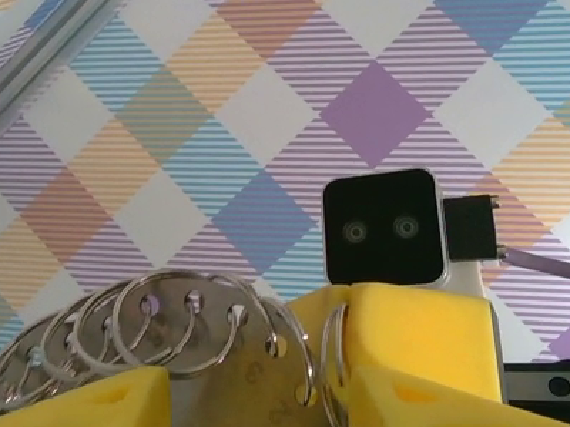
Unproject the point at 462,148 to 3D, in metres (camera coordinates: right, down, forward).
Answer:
(0.193, -0.071, 0.618)

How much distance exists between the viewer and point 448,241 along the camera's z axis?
19.5 centimetres

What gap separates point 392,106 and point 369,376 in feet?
1.862

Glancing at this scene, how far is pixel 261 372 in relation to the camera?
0.360 ft

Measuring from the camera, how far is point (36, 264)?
0.687 meters

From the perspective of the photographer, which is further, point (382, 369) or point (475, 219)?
point (475, 219)

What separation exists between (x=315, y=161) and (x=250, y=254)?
0.131 meters

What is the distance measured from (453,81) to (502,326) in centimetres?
27.1

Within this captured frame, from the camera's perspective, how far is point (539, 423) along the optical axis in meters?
0.074

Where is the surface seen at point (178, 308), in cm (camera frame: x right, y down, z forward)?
(-2.1, 1.9, 11.3)

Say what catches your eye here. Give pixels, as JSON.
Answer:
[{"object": "rings", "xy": [181, 310]}]

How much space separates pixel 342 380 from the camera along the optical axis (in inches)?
4.04

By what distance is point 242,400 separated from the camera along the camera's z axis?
11.0 centimetres

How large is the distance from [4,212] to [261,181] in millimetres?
332

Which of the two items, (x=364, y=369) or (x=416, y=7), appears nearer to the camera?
(x=364, y=369)

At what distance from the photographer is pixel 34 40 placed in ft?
2.107

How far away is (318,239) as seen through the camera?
0.642 metres
